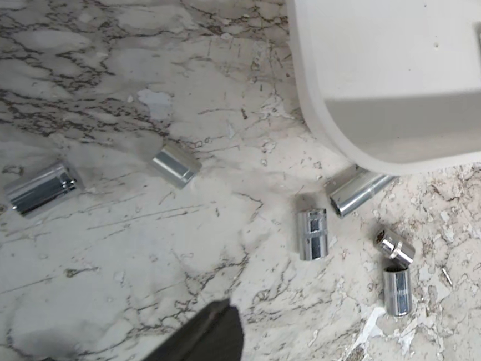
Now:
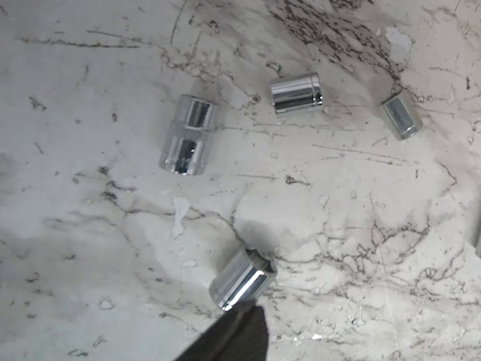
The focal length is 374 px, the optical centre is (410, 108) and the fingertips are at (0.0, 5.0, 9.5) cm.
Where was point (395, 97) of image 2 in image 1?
[160, 152]
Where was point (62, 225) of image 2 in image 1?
out of view
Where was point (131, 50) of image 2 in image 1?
out of view
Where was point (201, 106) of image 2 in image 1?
out of view
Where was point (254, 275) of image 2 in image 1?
out of view
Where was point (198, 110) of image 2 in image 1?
out of view
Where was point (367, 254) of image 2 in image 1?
[188, 307]
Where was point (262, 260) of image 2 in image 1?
out of view
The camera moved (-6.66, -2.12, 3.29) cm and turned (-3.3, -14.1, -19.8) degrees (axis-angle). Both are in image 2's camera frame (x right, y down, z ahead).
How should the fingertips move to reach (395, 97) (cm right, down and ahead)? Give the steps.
In image 1: (160, 152)
Lens distortion: small
Corrected for the turn = (160, 152) rotated by (3.3, 14.1, 19.8) degrees = (278, 64)
Parallax in x = 278 − 395 = -117 px
Pixels from centre = 278 − 410 = -132 px
Depth = (focal length × move right − pixels from centre × move ahead) ÷ parallax = (374 × (-6.66) − (-132) × 3.29) ÷ (-117) = (-2490.84 − (-434.28)) ÷ (-117) = -2056.56 ÷ (-117) = 17.6 cm
Right of the camera = (x − centre x) × depth ÷ focal length = (395 − 410) × 17.6 ÷ 374 = -0.7 cm
Down from the camera = (y − centre y) × depth ÷ focal length = (97 − 108) × 17.6 ÷ 374 = -0.5 cm
From the fingertips = (right, down, depth) − fingertips = (-0.7, -0.5, 17.6) − (0.0, 5.0, 9.5) = (-0.7, -5.5, 8.1) cm
If I closed now, would that point be between the fingertips? no
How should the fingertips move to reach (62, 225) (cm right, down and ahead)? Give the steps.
In image 1: out of view, so can't triangulate
Depth ≈ 15.2 cm
Right of the camera ≈ -14.2 cm
Down from the camera ≈ 4.5 cm
From the fingertips = (right, down, depth) − fingertips = (-14.2, 4.5, 15.2) − (0.0, 5.0, 9.5) = (-14.2, -0.5, 5.7) cm
If I closed now, would that point be between the fingertips? no
